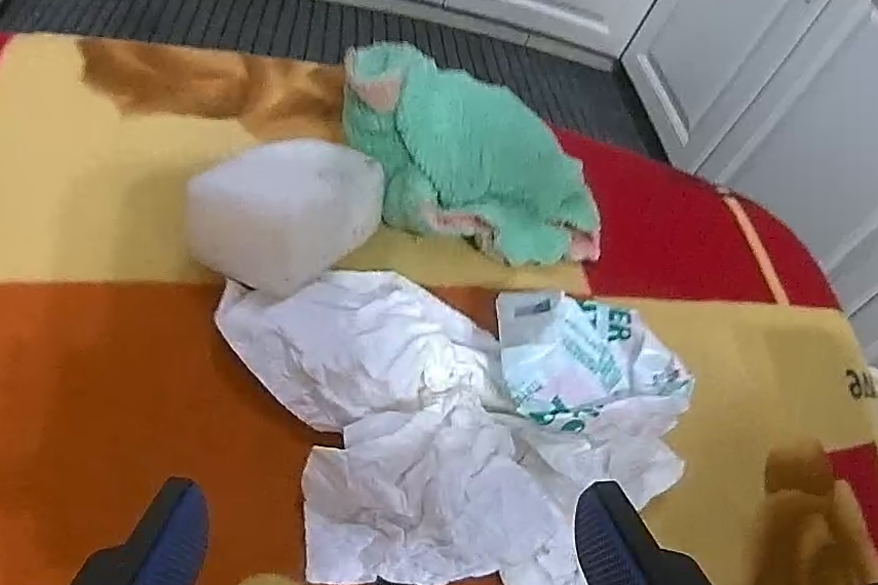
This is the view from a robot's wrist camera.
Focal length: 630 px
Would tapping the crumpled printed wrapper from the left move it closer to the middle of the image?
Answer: no
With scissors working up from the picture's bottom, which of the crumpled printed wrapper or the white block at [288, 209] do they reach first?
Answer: the crumpled printed wrapper
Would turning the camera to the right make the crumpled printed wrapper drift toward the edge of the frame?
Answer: no
